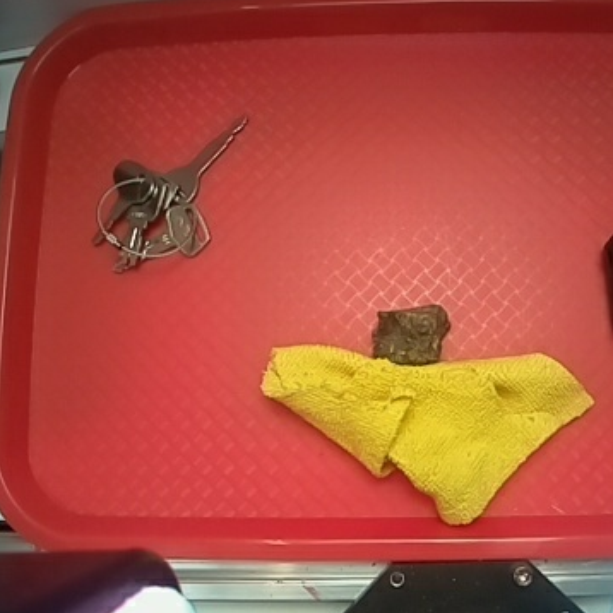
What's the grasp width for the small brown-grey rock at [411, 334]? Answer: The width across the small brown-grey rock at [411, 334] works out to 3.8 centimetres.
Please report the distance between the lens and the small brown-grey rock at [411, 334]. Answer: The image puts the small brown-grey rock at [411, 334] at a depth of 29.3 centimetres.
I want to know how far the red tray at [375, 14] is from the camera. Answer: Seen from the camera, the red tray at [375, 14] lies at a depth of 31.3 centimetres.
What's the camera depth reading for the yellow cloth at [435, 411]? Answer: The camera sees the yellow cloth at [435, 411] at a depth of 28.6 centimetres.
